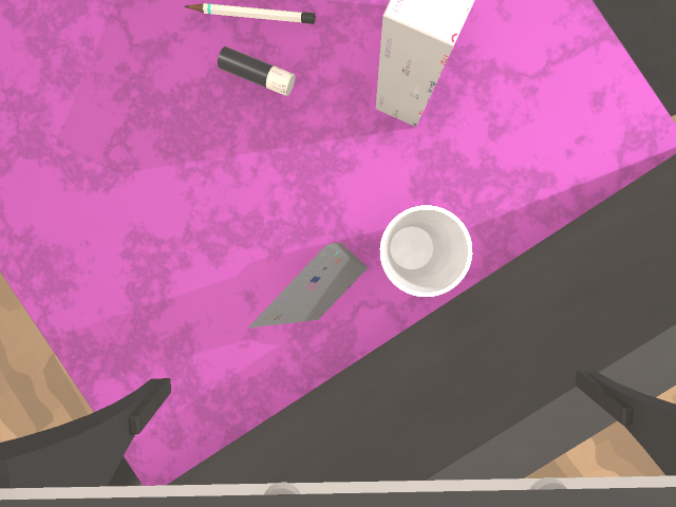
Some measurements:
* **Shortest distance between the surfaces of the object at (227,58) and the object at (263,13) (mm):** 32
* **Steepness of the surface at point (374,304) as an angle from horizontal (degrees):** 0
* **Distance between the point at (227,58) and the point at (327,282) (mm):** 232
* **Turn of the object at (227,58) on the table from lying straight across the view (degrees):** 23
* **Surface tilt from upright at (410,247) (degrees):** 90
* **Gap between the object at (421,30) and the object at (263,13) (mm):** 86
